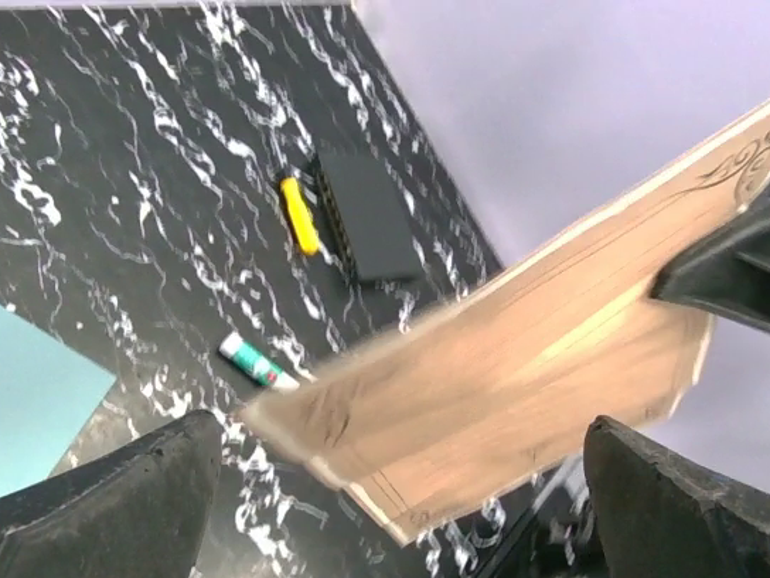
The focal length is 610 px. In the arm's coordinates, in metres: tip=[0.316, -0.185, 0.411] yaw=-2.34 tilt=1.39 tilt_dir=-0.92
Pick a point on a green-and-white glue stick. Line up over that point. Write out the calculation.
Green-and-white glue stick: pixel (238, 350)
Spot straight below the gripper: (308, 455)
Gap right in the image ~ 0.111 m (measured parallel to the ground, though from here the point appears left of the landing spot)
Gap up in the image ~ 0.191 m
Image right, in the arm's axes = (cos(yaw), sin(yaw)) = (cos(-2.34), sin(-2.34)) = (-0.696, -0.718)
Image up, in the arm's axes = (-sin(yaw), cos(yaw)) = (0.718, -0.696)
Move = gap right * image right + gap up * image up = 0.111 * (-0.696, -0.718) + 0.191 * (0.718, -0.696) = (0.060, -0.213) m
New position = tip + move = (0.316, -0.185) + (0.060, -0.213) = (0.376, -0.398) m
Length of the move = sqrt(0.060**2 + (-0.213)**2) = 0.221 m
Lined up to begin with (within 0.02 m)? 0.221 >= 0.02, so no
